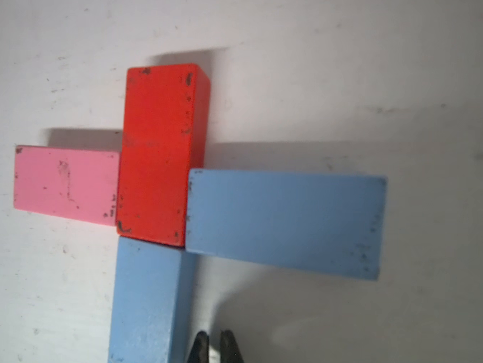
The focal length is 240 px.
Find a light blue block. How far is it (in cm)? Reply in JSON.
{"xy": [281, 219], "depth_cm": 7.6}
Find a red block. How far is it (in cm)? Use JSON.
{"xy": [169, 92], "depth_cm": 8.6}
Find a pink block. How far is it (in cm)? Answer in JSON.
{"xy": [66, 180], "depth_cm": 10.3}
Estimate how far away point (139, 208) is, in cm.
9.3
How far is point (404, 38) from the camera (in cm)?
7.6
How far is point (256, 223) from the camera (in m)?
0.079
